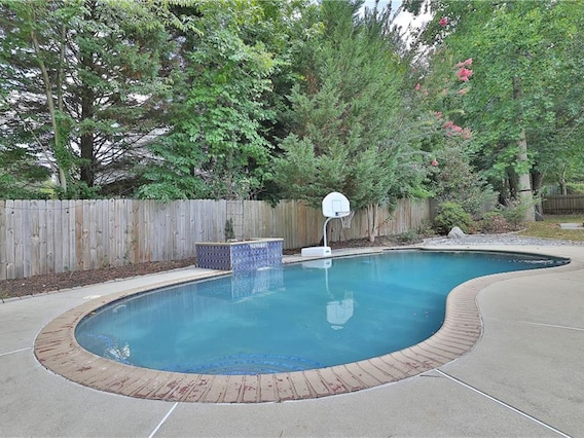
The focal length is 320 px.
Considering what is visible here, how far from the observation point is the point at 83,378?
2.05m

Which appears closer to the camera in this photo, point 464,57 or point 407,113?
point 407,113

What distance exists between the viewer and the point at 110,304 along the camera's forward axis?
427 cm

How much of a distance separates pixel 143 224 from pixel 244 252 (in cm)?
234

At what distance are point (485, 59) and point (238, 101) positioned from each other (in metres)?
12.0

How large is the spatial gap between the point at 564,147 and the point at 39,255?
64.0 feet

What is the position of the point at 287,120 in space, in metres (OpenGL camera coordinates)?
(-0.16, 2.94, -9.71)

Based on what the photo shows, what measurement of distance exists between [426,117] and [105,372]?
458 inches

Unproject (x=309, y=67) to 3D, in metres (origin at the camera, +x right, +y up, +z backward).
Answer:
(0.51, 4.48, -9.62)

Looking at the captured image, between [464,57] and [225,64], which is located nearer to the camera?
[225,64]

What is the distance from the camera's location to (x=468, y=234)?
12.4 metres

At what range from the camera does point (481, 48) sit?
559 inches

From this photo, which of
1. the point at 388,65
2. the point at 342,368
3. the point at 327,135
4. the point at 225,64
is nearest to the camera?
the point at 342,368

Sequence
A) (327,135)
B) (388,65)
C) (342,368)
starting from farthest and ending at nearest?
(388,65)
(327,135)
(342,368)

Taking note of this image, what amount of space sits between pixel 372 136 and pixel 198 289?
258 inches

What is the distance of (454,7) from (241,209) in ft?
50.9

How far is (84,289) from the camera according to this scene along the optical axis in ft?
16.1

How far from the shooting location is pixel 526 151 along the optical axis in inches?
578

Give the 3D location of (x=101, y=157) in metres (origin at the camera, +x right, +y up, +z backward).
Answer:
(-4.77, 1.53, -7.87)

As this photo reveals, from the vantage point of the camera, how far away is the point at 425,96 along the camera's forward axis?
11443 mm

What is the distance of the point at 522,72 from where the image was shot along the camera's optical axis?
13521 millimetres

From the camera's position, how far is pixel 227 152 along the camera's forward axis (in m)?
8.52

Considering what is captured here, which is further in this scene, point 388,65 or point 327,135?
point 388,65
